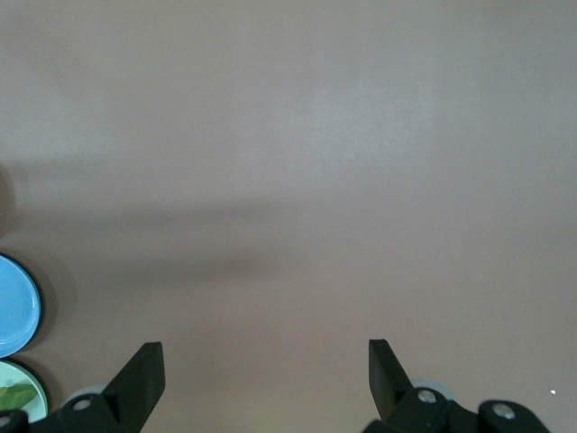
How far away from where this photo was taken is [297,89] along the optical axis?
1.847 feet

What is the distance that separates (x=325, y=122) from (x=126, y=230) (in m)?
0.385

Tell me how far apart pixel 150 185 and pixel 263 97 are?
0.240 m

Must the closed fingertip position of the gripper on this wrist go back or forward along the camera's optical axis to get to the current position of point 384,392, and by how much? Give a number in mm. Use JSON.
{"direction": "back", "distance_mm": 40}

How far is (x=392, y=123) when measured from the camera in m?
0.571

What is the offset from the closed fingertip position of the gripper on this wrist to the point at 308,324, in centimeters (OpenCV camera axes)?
(4.3, 13.1, 46.1)

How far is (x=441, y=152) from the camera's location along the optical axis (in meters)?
0.579

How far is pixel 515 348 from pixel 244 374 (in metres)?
0.499

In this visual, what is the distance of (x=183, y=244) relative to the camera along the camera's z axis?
1.976 ft

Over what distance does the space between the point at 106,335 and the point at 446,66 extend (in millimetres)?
745

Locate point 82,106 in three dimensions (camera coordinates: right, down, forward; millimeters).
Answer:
(-341, -182, 567)

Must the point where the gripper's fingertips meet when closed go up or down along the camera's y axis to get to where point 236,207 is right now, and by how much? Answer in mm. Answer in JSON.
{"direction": "up", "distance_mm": 78}

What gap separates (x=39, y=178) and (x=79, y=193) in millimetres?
72

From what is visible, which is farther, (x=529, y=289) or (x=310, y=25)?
(x=529, y=289)

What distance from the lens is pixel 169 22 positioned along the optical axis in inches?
21.55

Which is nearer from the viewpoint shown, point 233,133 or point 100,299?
point 233,133

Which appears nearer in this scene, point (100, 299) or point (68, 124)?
point (68, 124)

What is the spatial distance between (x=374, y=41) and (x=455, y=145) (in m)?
0.215

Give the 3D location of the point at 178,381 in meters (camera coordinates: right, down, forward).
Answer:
(-0.207, 0.302, 0.641)

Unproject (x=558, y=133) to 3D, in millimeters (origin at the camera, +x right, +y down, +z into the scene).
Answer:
(444, -141, 573)

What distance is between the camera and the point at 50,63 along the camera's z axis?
0.557 meters

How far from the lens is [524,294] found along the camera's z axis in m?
0.617

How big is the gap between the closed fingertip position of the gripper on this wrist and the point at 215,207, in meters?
0.451

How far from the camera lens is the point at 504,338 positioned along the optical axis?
0.630 m

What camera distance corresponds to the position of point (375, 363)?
137mm
